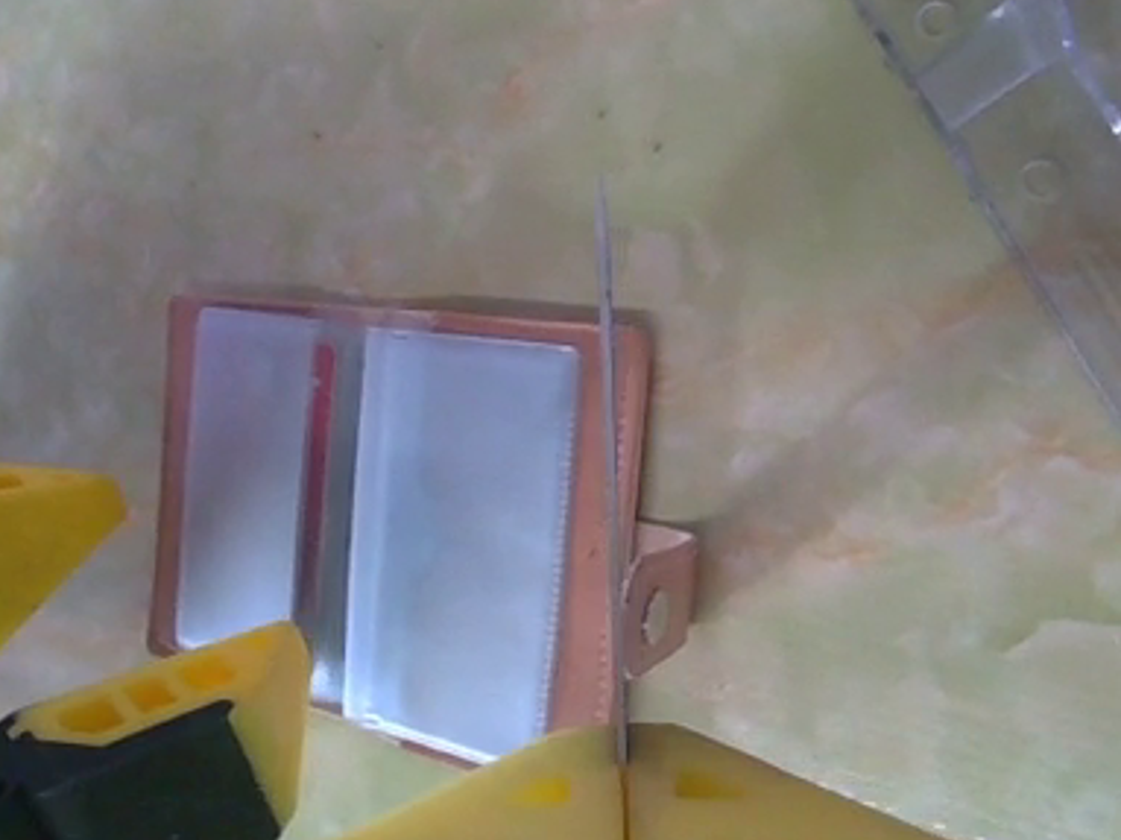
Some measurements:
depth at the card holder seen at x=381, y=466: 281 mm
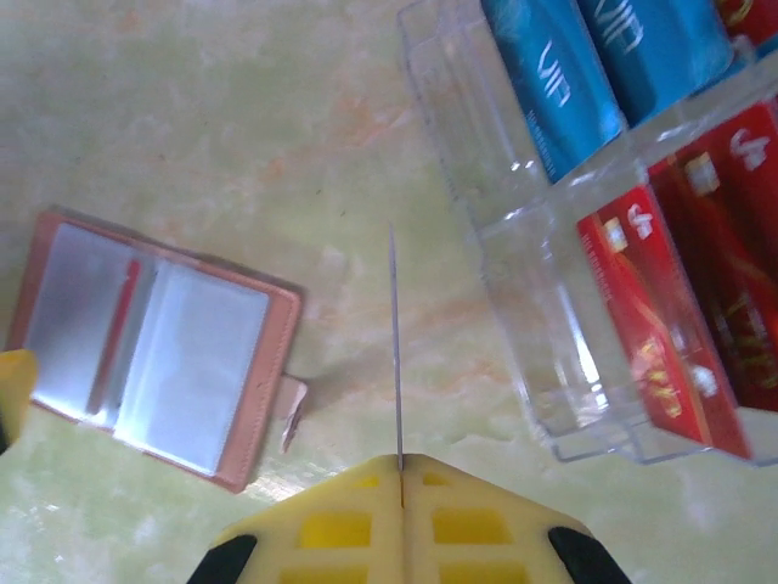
depth at the card holder seen at x=158, y=343: 245 mm
